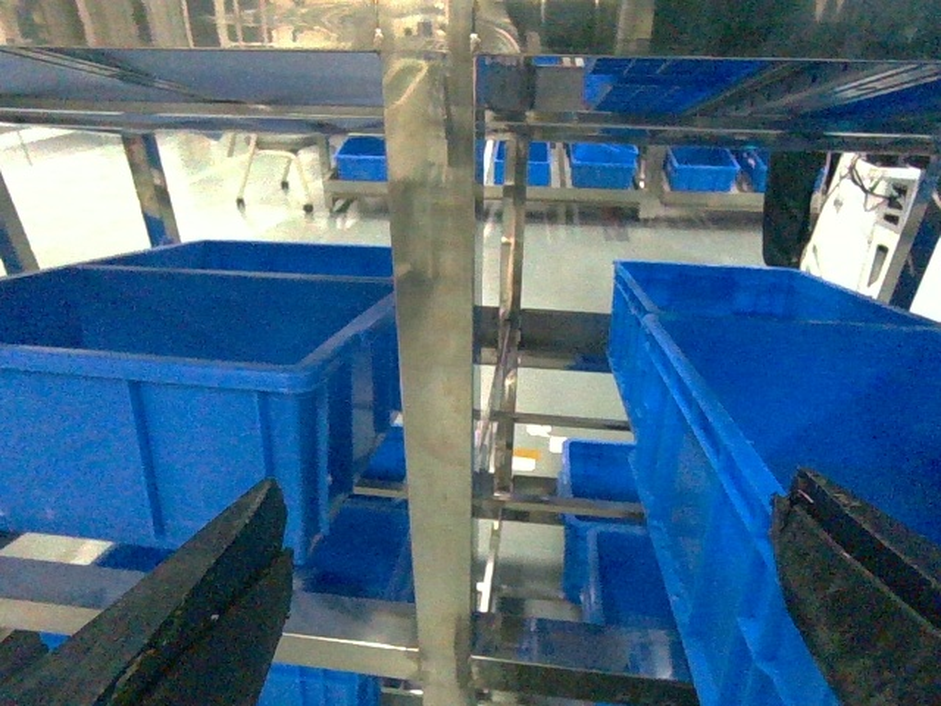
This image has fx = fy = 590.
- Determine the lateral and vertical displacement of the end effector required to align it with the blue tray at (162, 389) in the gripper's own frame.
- You'd move 24.3 centimeters to the left and 16.2 centimeters down.
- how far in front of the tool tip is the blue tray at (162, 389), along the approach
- Still 28.9 centimeters.
